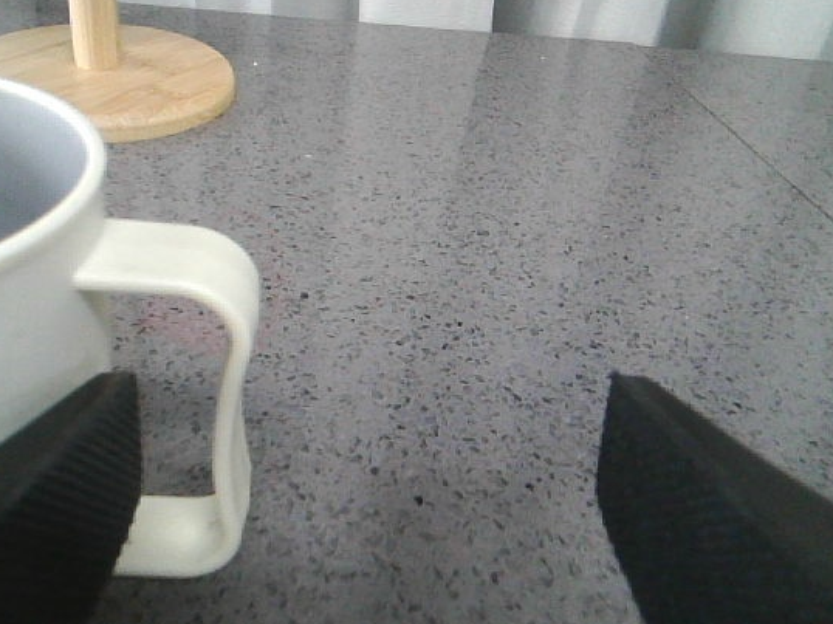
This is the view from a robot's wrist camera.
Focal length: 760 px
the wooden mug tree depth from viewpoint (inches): 14.4
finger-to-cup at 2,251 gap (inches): 2.4
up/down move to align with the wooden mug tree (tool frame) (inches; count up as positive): 0.6
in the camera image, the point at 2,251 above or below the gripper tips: above
